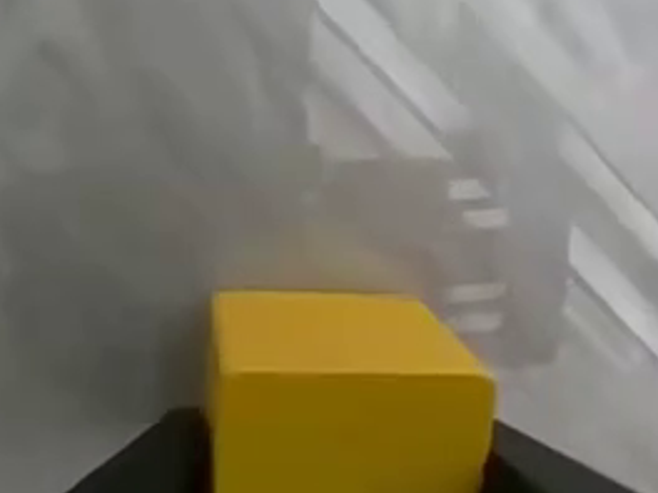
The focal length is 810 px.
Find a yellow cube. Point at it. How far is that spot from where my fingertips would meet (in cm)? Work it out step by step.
Where the fingertips would meet: pixel (314, 451), depth ≈ 10.9 cm
Yellow cube: pixel (352, 389), depth ≈ 8.4 cm
Ahead = object depth - fingertip depth = 8.4 - 10.9 = -2.5 cm
Right of the fingertips ≈ 0.2 cm
Down from the fingertips ≈ -1.1 cm
Distance = √(ahead² + right² + down²) = √((-2.5)² + 0.2² + (-1.1)²) = 2.7 cm
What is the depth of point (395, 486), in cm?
8.8
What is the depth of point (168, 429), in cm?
9.8
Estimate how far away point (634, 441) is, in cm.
13.0
